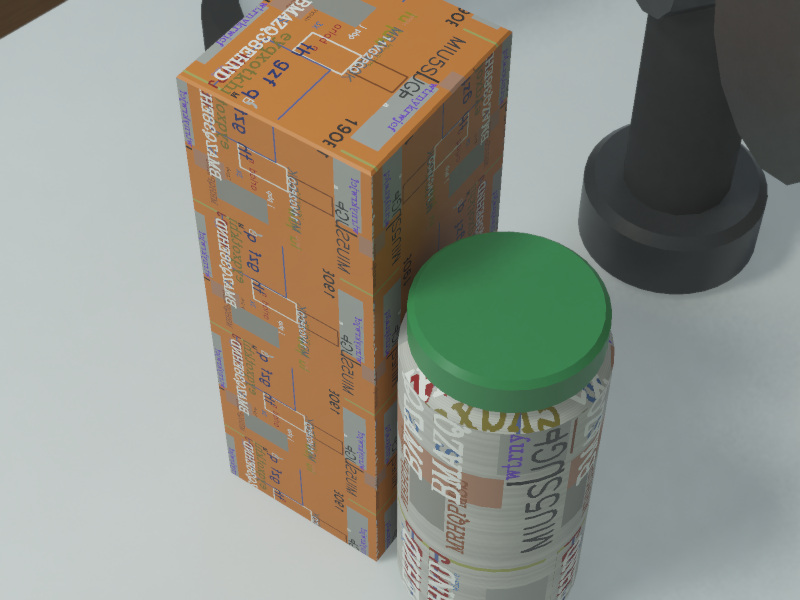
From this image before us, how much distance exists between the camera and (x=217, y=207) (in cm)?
49.3

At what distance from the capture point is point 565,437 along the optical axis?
1.577 ft

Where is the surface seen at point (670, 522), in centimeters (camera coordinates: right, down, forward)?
(10.1, 8.3, 60.3)

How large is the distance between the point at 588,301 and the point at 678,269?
0.188 m

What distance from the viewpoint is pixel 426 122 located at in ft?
1.473

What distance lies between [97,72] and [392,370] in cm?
30.7

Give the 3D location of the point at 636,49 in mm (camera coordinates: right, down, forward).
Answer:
(112, -119, 768)

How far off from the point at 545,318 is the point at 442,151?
0.187 feet

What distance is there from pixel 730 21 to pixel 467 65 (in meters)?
0.096

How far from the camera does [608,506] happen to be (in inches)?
23.92

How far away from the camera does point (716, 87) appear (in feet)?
1.969

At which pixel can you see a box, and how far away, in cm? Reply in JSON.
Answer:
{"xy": [334, 227], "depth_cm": 46.1}

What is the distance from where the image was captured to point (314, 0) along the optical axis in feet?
1.571

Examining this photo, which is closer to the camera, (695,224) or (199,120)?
(199,120)

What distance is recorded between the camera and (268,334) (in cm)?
52.6

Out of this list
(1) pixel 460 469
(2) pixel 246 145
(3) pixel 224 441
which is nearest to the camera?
(2) pixel 246 145

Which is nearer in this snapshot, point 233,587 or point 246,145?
point 246,145

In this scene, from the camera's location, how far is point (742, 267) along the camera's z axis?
67.5 centimetres
